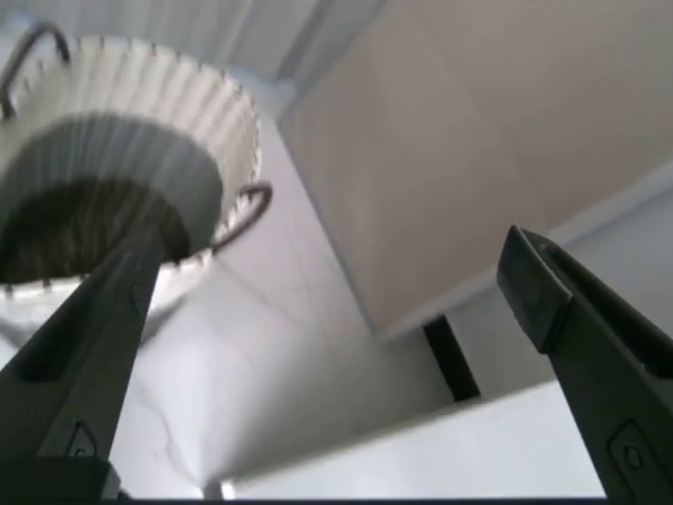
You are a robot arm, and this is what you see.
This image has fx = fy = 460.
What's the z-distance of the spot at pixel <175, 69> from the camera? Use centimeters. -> About 73.9 centimeters from the camera.
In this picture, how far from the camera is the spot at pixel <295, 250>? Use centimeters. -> Around 127.2 centimeters.
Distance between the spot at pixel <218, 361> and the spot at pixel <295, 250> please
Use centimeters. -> I'd say 40.5 centimeters.
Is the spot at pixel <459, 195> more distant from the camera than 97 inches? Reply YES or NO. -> NO
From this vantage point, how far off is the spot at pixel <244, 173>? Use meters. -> Around 0.731 meters.
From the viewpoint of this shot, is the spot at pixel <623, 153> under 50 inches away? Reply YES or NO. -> YES
